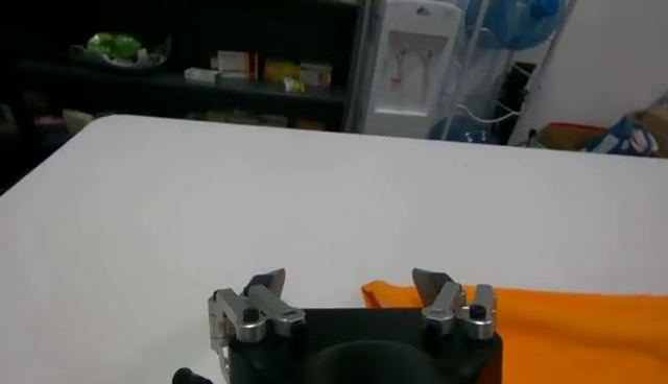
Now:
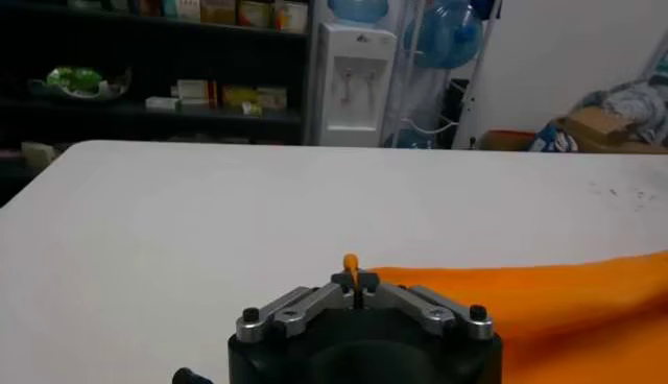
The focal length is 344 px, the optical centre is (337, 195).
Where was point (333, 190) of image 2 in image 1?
[416, 199]
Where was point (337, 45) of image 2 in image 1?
[394, 18]
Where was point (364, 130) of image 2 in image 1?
[415, 116]
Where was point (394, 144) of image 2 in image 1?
[445, 132]
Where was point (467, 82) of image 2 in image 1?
[533, 67]
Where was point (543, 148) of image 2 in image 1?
[614, 146]
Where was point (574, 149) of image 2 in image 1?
[654, 150]
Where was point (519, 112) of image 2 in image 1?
[588, 103]
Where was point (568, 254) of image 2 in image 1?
out of view
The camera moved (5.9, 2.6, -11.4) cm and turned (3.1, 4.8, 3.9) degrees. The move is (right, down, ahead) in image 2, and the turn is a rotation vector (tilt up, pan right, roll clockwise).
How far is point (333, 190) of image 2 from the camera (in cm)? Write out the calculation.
In image 1: (416, 199)
Lens distortion: small
Without the rotation = (416, 199) rotated by (-3.1, -4.8, -3.9) degrees = (387, 213)
Shift in x = 387 - 333 = 54 px
Pixels from centre = 387 - 337 = 50 px
Depth = (focal length * move right - pixels from centre * move ahead) / shift = (344 * 5.9 - 50 * (-11.4)) / 54 = (2029.6 - (-570)) / 54 = 2599.6 / 54 = 48.1 cm
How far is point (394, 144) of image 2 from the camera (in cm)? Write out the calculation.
In image 1: (445, 132)
Lens distortion: small
Without the rotation = (445, 132) rotated by (-3.1, -4.8, -3.9) degrees = (410, 146)
Shift in x = 410 - 394 = 16 px
Pixels from centre = 410 - 337 = 73 px
Depth = (focal length * move right - pixels from centre * move ahead) / shift = (344 * 5.9 - 73 * (-11.4)) / 16 = (2029.6 - (-832.2)) / 16 = 2861.8 / 16 = 178.9 cm
